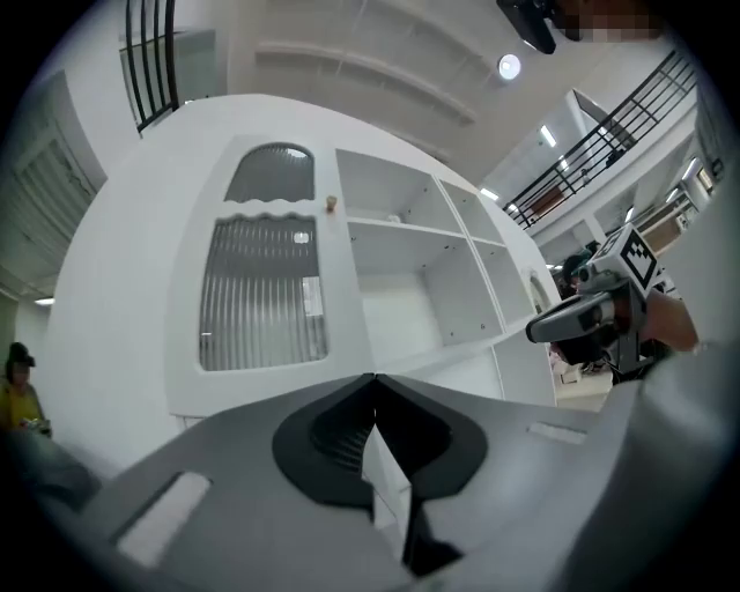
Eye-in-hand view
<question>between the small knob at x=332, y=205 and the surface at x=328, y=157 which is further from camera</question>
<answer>surface at x=328, y=157</answer>
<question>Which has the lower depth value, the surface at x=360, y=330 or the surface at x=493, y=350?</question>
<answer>surface at x=360, y=330</answer>
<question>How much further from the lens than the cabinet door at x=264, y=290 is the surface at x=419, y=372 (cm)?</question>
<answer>5</answer>
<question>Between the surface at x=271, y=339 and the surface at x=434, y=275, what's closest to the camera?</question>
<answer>surface at x=271, y=339</answer>
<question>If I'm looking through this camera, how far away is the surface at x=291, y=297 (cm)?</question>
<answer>24</answer>
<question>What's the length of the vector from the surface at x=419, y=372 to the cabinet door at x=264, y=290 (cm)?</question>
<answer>28</answer>
